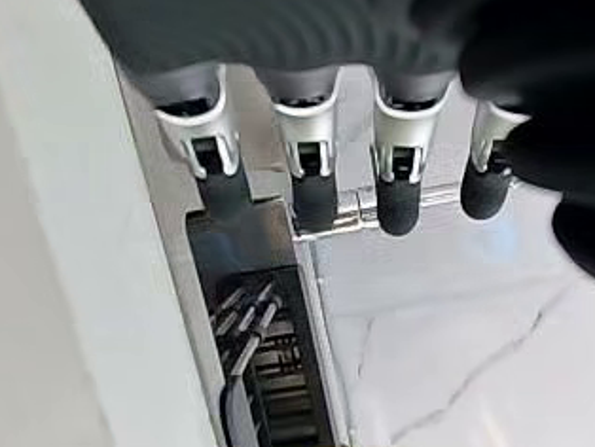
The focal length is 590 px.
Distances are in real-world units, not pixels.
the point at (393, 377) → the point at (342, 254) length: 186 mm
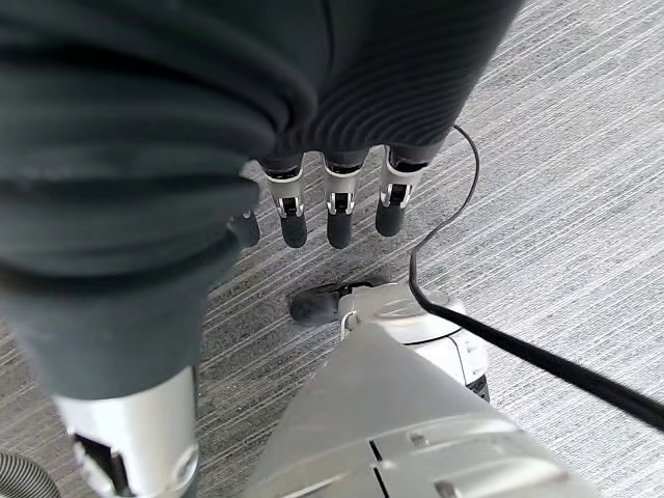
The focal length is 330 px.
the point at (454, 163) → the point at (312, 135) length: 577 mm
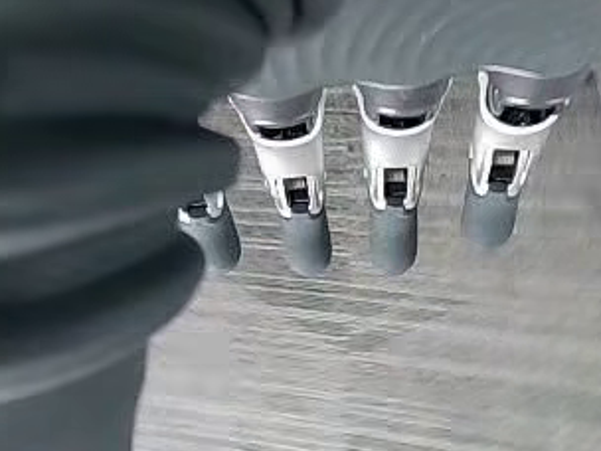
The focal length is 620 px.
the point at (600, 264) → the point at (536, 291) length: 69 mm
